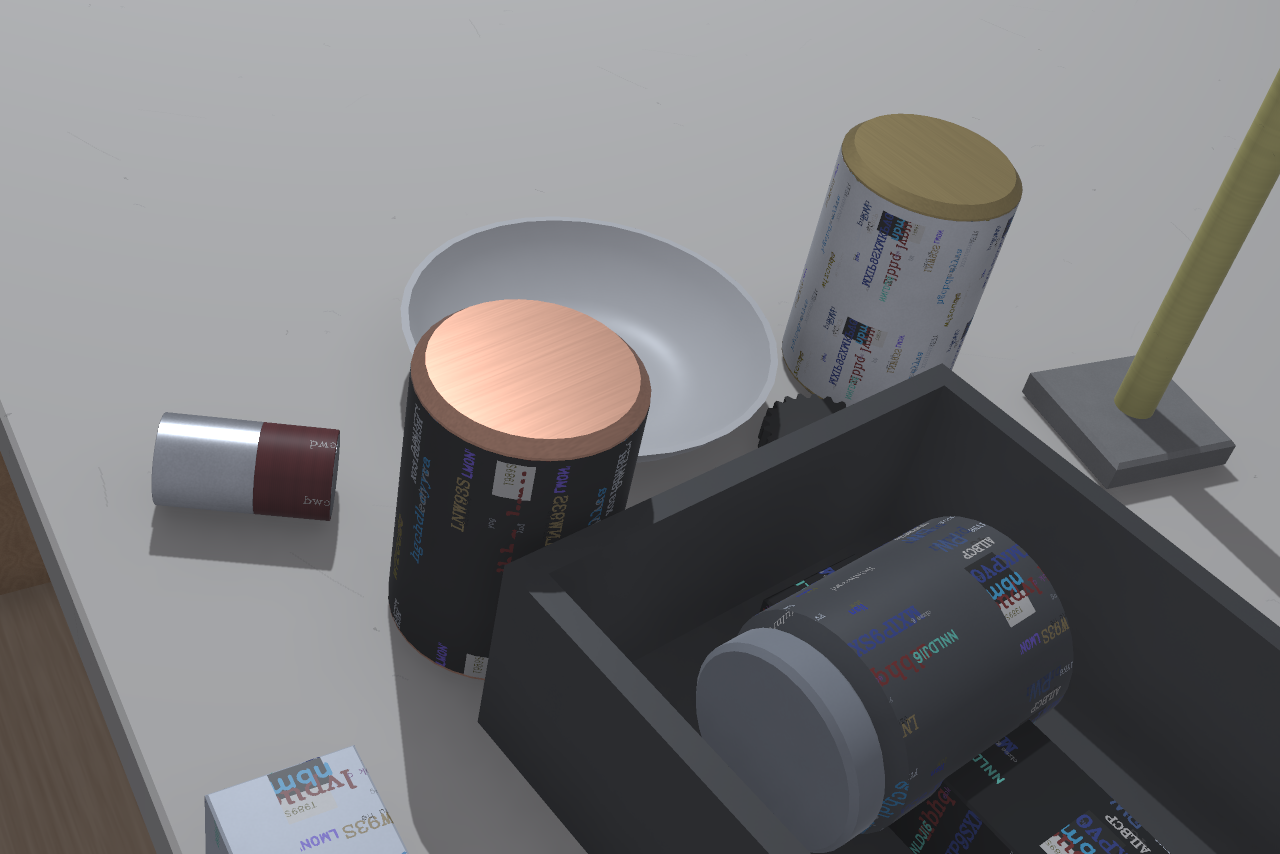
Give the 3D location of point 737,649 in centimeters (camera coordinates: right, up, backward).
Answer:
(2.9, -6.6, -45.4)

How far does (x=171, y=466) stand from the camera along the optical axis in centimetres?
52.1

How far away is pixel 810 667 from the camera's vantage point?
1.442 feet

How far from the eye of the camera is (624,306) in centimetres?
66.5

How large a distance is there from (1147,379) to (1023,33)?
401mm

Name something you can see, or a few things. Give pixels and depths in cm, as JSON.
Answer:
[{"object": "battery", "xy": [245, 466], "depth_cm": 52.5}]

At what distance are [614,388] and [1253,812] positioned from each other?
258mm

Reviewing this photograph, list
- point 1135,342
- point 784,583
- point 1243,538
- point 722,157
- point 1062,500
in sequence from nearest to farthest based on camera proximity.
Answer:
point 1062,500 → point 784,583 → point 1243,538 → point 1135,342 → point 722,157

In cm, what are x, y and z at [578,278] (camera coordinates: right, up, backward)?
(-2.7, 6.5, -66.6)

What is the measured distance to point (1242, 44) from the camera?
102.1 cm

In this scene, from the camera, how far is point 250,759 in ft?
1.544

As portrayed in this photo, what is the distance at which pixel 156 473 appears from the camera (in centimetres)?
52.1

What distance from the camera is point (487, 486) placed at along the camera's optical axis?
44.8 centimetres

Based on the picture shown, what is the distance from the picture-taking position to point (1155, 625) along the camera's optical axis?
513 millimetres

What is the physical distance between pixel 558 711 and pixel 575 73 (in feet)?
1.540

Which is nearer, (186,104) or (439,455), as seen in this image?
(439,455)

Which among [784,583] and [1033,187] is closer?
[784,583]

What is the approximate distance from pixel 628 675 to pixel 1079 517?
0.187 m
